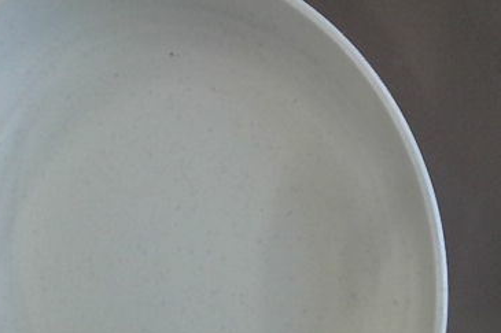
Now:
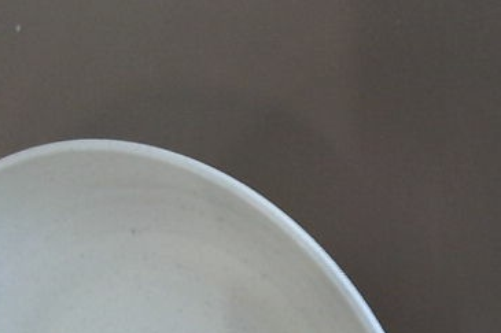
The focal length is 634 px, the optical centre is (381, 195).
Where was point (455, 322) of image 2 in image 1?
out of view
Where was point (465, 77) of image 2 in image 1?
out of view
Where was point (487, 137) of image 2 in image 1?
out of view
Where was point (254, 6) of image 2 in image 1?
out of view
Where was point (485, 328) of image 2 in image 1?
out of view
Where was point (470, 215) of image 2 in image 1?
out of view
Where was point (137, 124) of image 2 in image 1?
out of view
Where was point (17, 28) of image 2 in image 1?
out of view
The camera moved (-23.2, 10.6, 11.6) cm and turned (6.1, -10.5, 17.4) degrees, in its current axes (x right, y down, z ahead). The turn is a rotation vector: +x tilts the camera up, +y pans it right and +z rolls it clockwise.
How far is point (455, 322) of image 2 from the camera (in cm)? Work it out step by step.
In image 1: out of view, so can't triangulate
Depth ≈ 19.9 cm
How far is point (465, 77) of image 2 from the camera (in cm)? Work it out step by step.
In image 1: out of view, so can't triangulate
Depth ≈ 19.5 cm
